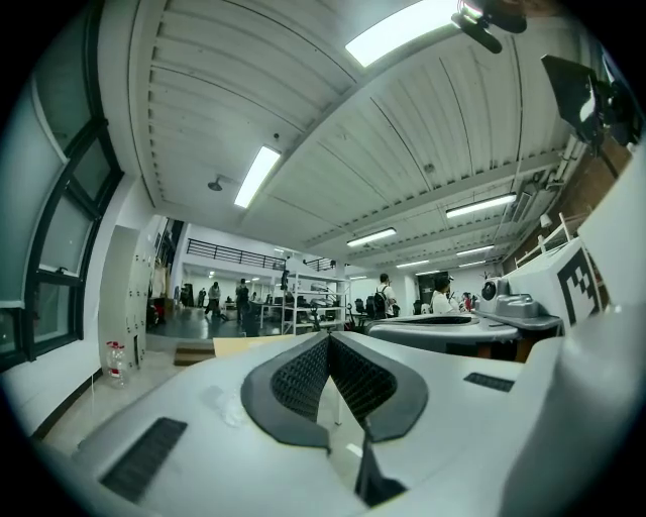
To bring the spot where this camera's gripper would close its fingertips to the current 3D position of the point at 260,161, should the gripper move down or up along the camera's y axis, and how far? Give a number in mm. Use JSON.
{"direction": "up", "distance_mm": 1001}

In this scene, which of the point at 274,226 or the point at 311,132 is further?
the point at 274,226

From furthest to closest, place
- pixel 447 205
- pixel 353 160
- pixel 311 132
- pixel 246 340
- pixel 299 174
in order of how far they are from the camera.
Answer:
pixel 447 205
pixel 299 174
pixel 353 160
pixel 246 340
pixel 311 132

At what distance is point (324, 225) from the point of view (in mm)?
3355

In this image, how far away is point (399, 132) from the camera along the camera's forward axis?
1244mm

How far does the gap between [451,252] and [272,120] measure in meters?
5.906

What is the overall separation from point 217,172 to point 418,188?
2.948 metres

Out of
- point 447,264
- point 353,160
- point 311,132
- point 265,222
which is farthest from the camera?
point 447,264

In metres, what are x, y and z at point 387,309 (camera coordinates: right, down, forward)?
(1.156, 0.980, 2.719)

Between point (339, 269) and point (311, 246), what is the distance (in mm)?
1219

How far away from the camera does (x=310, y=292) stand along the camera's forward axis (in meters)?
3.493

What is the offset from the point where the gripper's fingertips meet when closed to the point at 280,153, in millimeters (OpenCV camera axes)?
(-430, -1008, 1102)

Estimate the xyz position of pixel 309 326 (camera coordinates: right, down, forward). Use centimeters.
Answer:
(-40.4, 164.5, 346.9)

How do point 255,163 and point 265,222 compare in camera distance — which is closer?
point 255,163

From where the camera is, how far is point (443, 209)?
2.454 metres

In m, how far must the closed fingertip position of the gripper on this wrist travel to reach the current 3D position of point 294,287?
3.677

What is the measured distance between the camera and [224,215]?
2.805 metres

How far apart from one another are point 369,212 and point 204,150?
2.756m

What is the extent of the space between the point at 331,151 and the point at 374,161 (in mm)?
544

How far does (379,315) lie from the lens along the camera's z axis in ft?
9.201

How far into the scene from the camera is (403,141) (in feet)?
4.399

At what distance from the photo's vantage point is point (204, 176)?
172.0cm

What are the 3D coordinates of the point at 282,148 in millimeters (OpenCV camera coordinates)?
(-500, -1241, 1486)

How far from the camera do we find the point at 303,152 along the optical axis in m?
1.381

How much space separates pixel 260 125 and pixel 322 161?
80.8cm

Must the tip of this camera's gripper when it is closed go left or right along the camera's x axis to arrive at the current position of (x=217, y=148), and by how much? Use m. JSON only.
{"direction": "left", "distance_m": 1.294}

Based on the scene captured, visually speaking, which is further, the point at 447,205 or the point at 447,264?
the point at 447,264
